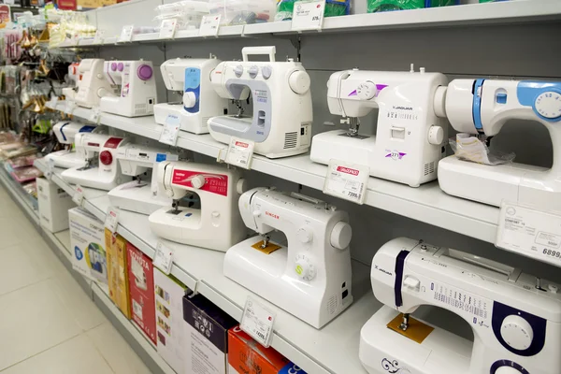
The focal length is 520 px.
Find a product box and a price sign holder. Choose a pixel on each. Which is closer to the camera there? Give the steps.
Product box: pixel (141, 291), depth ≈ 169.9 cm
Price sign holder: pixel (258, 322), depth ≈ 117.6 cm
Comparison: 117.6 < 169.9
Answer: price sign holder
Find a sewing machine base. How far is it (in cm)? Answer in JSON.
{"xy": [281, 283], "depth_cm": 123.2}
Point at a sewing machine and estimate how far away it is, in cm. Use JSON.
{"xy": [296, 262], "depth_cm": 119.8}
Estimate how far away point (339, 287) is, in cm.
121.2
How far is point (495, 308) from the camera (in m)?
0.889
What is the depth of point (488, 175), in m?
0.917
